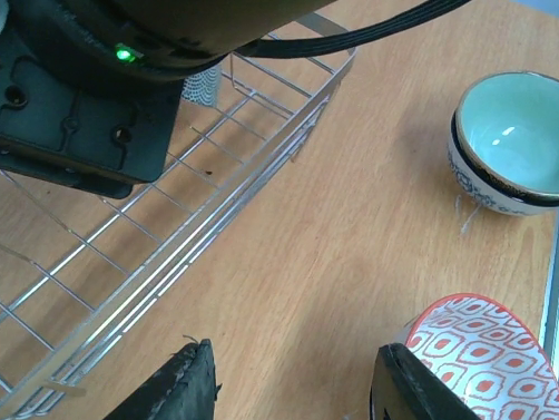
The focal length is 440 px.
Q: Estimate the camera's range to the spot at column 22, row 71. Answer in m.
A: 0.126
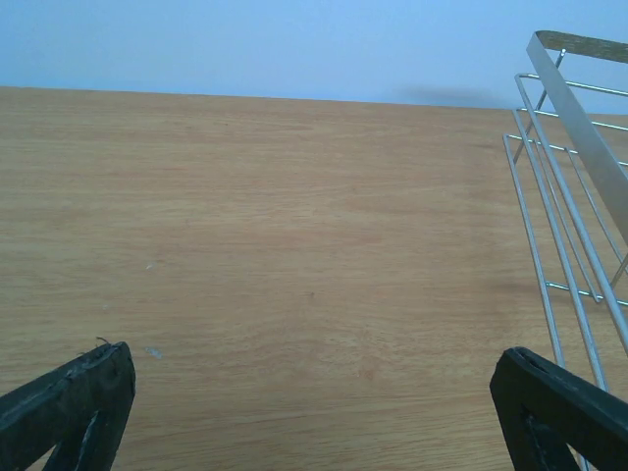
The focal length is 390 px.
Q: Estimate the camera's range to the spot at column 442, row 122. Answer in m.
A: 0.431
